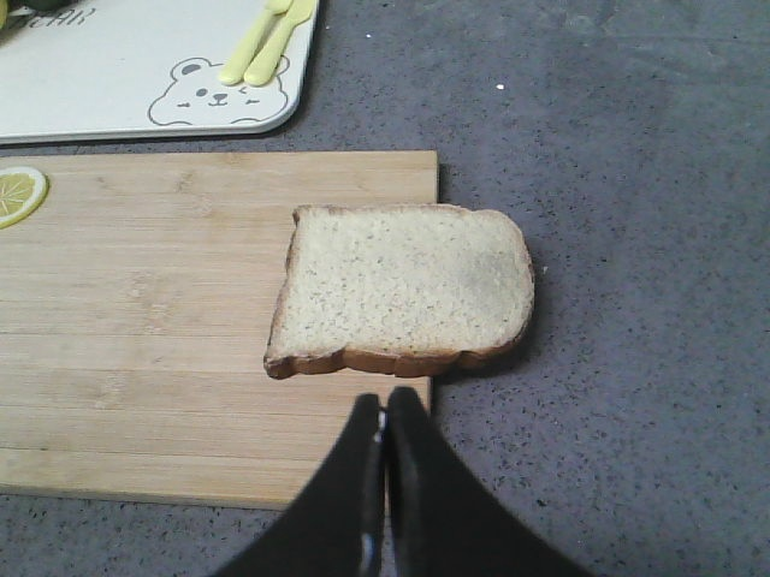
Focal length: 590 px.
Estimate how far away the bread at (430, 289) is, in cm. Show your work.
True size ≈ 13.5 cm
Edges: (281, 291), (534, 289)
Apparent size = sqrt((534 - 281)^2 + (291 - 289)^2) = 253 px
Distance from the camera = focal length * true size / apparent size = 590 * 13.5 / 253 = 31.5 cm
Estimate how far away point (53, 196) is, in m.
0.410
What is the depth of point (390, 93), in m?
0.475
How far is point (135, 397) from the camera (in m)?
0.312
